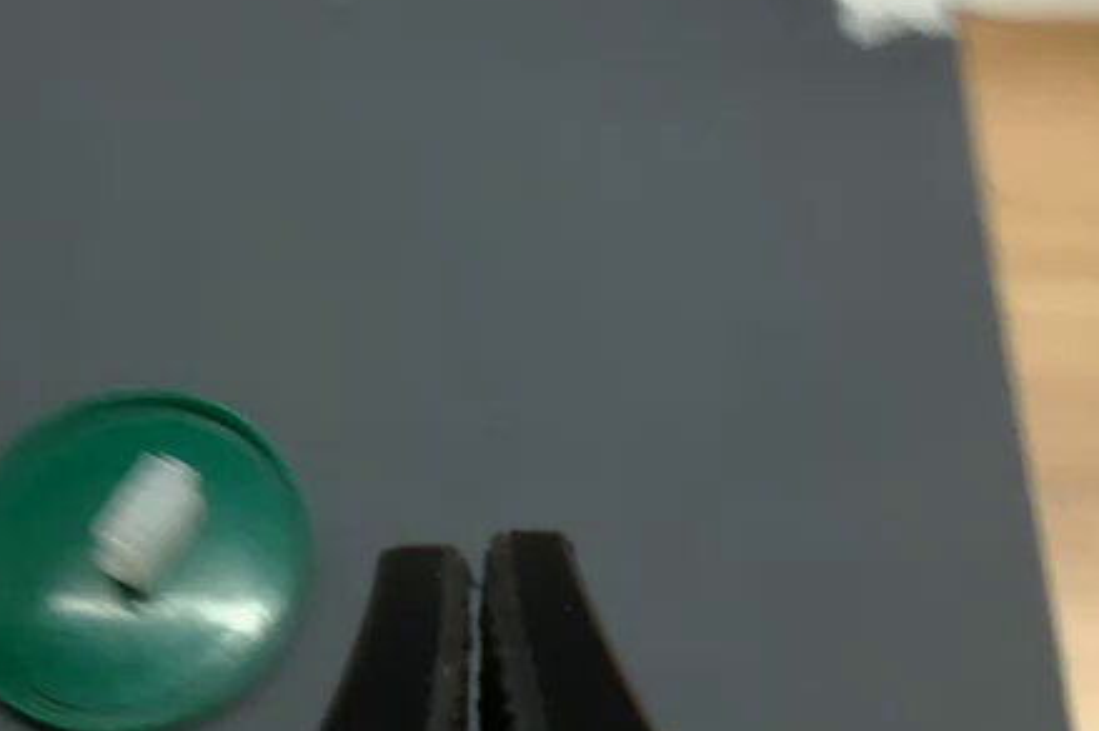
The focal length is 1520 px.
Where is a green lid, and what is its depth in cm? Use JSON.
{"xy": [96, 659], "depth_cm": 35.6}
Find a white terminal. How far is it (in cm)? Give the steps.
Pixel: (153, 514)
Edge pixels: (111, 577), (185, 466)
Size in the image = sqrt((185 - 111)^2 + (577 - 466)^2) = 133 px
Real size ≈ 3.1 cm
Distance from the camera = focal length * real size / size in the image = 1520 * 3.1 / 133 = 35.4 cm
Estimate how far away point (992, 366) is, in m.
0.40
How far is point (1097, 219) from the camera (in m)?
0.42
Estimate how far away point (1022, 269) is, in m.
0.41
